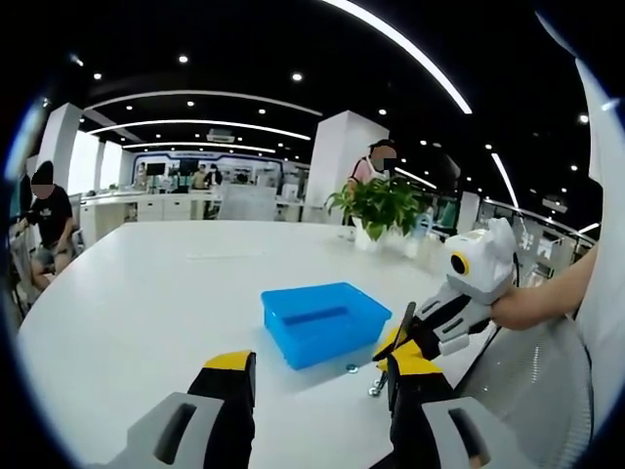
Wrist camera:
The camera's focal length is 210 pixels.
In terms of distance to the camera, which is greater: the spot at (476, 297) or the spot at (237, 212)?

spot at (237, 212)

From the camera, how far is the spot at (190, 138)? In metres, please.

3.78

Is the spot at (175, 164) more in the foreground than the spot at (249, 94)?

no

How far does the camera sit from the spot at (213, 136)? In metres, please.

3.96

